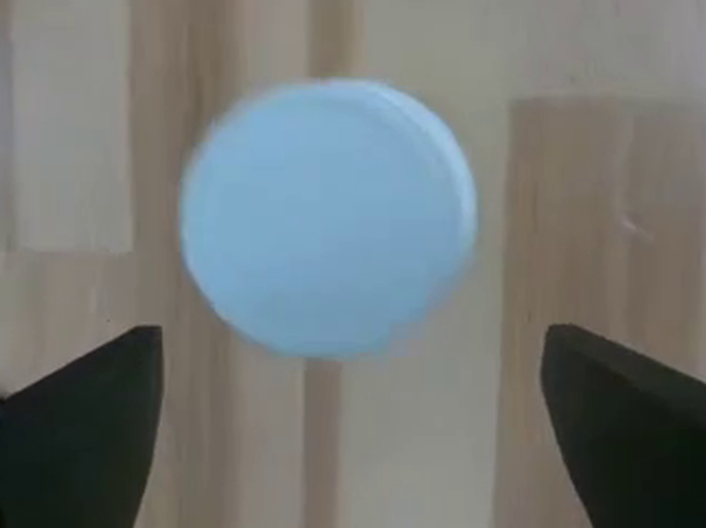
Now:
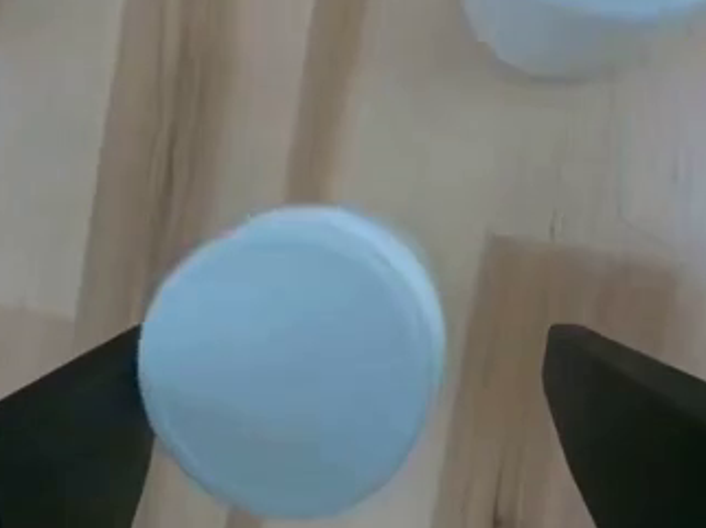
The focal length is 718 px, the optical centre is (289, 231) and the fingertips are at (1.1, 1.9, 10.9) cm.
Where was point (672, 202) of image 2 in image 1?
[693, 37]
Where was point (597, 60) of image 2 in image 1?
out of view
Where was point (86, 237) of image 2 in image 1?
[130, 173]
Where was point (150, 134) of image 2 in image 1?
[172, 65]
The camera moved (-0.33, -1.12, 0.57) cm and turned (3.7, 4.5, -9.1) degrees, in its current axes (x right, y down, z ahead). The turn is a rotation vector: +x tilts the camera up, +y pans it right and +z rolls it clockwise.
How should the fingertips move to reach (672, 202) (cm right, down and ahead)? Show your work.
Same point in image 1: (693, 37)
Lens distortion: small
With the camera's turn undone = (693, 37) rotated by (-3.7, -4.5, 9.1) degrees = (638, 151)
Shift in y = 151 − 202 = -51 px
Pixels from centre = 151 − 231 = -80 px
Depth = (focal length × move down − pixels from centre × move ahead) / shift = (718 × (-1.12) − (-80) × 0.57) / (-51) = (-804.16 − (-45.6)) / (-51) = -758.56 / (-51) = 14.9 cm
Right of the camera = (x − centre x) × depth / focal length = (672 − 289) × 14.9 / 718 = 7.9 cm
Down from the camera = (y − centre y) × depth / focal length = (202 − 231) × 14.9 / 718 = -0.6 cm
Offset = (right, down, depth) − fingertips = (7.9, -0.6, 14.9) − (1.1, 1.9, 10.9) = (6.8, -2.5, 4.0) cm
Would the fingertips close on that exact spot? no
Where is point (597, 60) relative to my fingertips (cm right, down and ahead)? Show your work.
Same point in image 1: out of view, so can't triangulate
Depth ≈ 12.8 cm
Right of the camera = (x − centre x) × depth / focal length = (597 − 289) × 12.8 / 718 = 5.5 cm
Down from the camera = (y − centre y) × depth / focal length = (60 − 231) × 12.8 / 718 = -3.0 cm
Offset = (right, down, depth) − fingertips = (5.5, -3.0, 12.8) − (1.1, 1.9, 10.9) = (4.4, -4.9, 1.9) cm
Would the fingertips close on that exact spot? no
